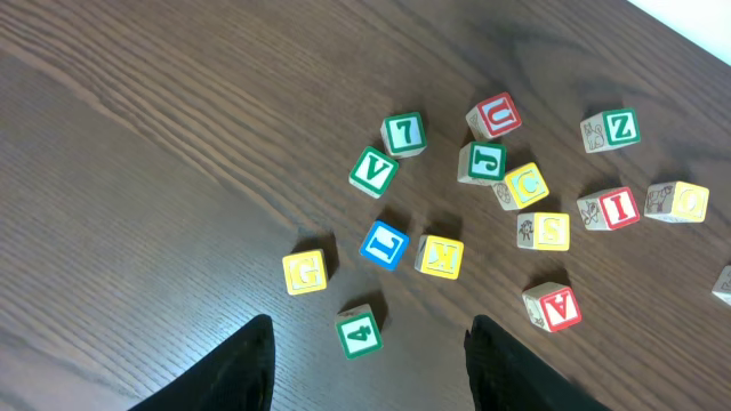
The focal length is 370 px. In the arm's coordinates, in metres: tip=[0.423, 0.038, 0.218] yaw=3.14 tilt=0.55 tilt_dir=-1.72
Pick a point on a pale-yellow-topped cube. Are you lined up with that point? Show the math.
Pale-yellow-topped cube: pixel (305, 270)
Where the gripper would land: (343, 268)
Offset right in the picture ≈ -0.030 m
Offset up in the picture ≈ 0.001 m
Picture right, in the arm's axes = (cos(yaw), sin(yaw)) = (cos(3.14), sin(3.14)) = (-1.000, 0.002)
Picture up, in the arm's axes = (-sin(yaw), cos(yaw)) = (-0.002, -1.000)
Move = offset right · picture right + offset up · picture up = -0.030 · (-1.000, 0.002) + 0.001 · (-0.002, -1.000) = (0.030, -0.001) m
New position = tip + move = (0.423, 0.038) + (0.030, -0.001) = (0.453, 0.037) m
Length of the move = √(0.030² + (-0.001)²) = 0.030 m
Lined up (within 0.02 m)? 0.030 ≥ 0.02, so no
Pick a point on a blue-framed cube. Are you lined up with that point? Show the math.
Blue-framed cube: pixel (384, 244)
Where the gripper would land: (343, 268)
Offset right in the picture ≈ 0.030 m
Offset up in the picture ≈ 0.020 m
Picture right, in the arm's axes = (cos(yaw), sin(yaw)) = (cos(3.14), sin(3.14)) = (-1.000, 0.002)
Picture up, in the arm's axes = (-sin(yaw), cos(yaw)) = (-0.002, -1.000)
Move = offset right · picture right + offset up · picture up = 0.030 · (-1.000, 0.002) + 0.020 · (-0.002, -1.000) = (-0.030, -0.020) m
New position = tip + move = (0.423, 0.038) + (-0.030, -0.020) = (0.393, 0.018) m
Length of the move = √((-0.030)² + (-0.020)²) = 0.036 m
Lined up (within 0.02 m)? 0.036 ≥ 0.02, so no
